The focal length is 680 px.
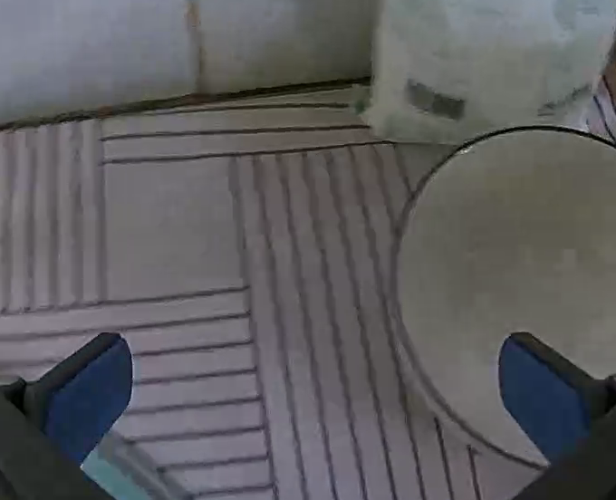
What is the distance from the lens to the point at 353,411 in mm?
241

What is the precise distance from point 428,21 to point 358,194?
84 mm

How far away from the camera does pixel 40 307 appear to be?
0.25m

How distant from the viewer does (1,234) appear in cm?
26.0

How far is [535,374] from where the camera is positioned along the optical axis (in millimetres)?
113

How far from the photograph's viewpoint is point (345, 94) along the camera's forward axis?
287mm

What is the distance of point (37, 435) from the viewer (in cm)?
8.0

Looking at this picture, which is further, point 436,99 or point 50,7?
point 436,99

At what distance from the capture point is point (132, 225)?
0.872 feet

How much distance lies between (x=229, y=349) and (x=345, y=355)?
4.2cm

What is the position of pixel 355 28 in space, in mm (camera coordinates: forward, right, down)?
(240, 17, -80)

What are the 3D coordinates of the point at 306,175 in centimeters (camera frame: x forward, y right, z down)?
(28.0, -0.1, -3.1)

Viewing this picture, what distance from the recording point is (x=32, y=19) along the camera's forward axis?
0.640ft

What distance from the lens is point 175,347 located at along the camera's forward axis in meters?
0.25

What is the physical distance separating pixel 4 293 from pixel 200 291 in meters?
0.08

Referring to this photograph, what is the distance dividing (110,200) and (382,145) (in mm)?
115

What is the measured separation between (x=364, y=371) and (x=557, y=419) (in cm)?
14.5

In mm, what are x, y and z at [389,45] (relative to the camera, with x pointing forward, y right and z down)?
(233, 29, -72)
